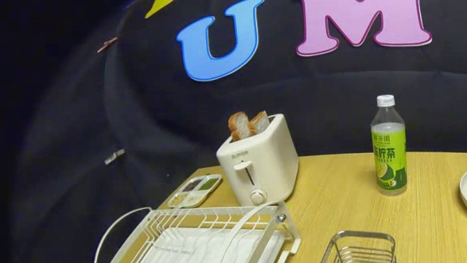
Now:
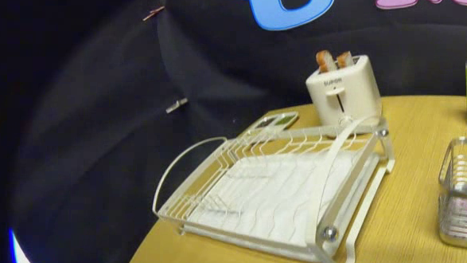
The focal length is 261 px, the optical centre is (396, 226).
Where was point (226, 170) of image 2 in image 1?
[153, 242]
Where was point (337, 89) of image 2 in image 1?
[244, 163]
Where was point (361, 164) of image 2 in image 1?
[259, 252]
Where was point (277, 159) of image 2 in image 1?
[196, 234]
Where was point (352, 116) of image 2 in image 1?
[262, 187]
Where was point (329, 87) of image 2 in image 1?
[237, 160]
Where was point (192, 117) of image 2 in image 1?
[129, 170]
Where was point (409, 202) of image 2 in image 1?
out of view
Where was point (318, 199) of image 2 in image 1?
out of view
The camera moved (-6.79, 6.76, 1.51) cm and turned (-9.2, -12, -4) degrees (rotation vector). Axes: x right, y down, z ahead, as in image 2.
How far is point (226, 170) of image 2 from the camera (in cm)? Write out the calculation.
Same point in image 1: (153, 242)
Lens distortion: too large to triangulate
Estimated depth ≈ 50.2 cm
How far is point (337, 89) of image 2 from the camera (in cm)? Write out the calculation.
Same point in image 1: (244, 163)
Lens distortion: too large to triangulate
Estimated depth ≈ 40.1 cm
